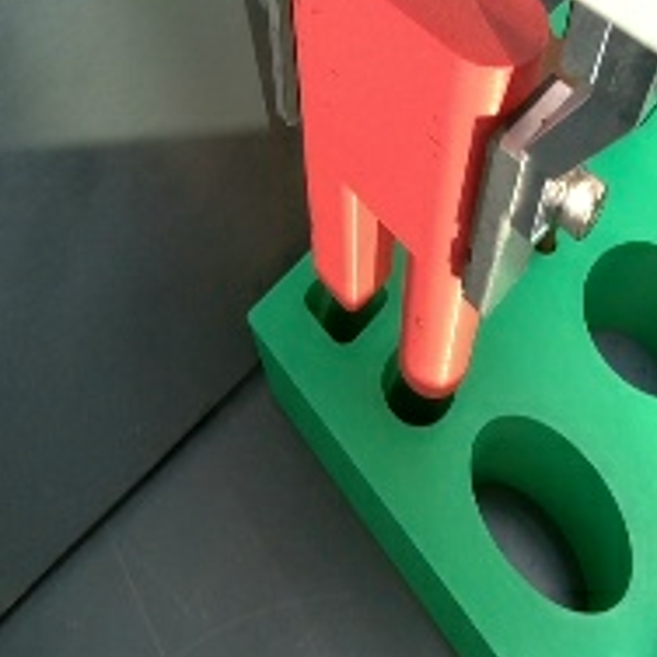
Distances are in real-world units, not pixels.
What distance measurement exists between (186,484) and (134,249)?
8.0cm

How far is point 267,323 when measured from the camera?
215mm

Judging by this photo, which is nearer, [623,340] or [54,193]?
[54,193]

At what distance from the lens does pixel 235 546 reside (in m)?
0.233

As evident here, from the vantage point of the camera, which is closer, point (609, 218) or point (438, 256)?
point (438, 256)

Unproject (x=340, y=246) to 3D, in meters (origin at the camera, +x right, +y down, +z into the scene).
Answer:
(0.004, -0.020, 0.177)

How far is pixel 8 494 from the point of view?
0.223 m

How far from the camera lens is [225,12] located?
235 millimetres

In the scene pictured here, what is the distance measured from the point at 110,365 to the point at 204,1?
12.2cm

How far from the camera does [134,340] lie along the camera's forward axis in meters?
0.235

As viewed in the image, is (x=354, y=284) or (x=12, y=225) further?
(x=12, y=225)

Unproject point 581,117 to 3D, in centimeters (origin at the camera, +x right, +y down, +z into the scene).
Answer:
(4.4, -2.7, 9.1)

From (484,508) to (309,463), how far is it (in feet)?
0.248

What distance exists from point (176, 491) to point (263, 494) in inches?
1.53

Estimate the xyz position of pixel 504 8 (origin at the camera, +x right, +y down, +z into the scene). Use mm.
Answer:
(36, -49, 106)

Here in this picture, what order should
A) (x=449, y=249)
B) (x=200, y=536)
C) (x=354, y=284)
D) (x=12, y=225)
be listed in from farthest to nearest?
(x=200, y=536) > (x=12, y=225) > (x=354, y=284) > (x=449, y=249)

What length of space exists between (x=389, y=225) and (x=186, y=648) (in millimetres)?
152

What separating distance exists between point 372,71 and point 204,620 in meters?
0.174

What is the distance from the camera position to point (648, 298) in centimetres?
22.8

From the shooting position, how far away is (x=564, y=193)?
0.334 feet

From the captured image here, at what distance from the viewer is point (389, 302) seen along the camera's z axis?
213 millimetres

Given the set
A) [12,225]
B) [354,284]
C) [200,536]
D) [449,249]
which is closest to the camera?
[449,249]

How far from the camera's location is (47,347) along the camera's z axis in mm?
222
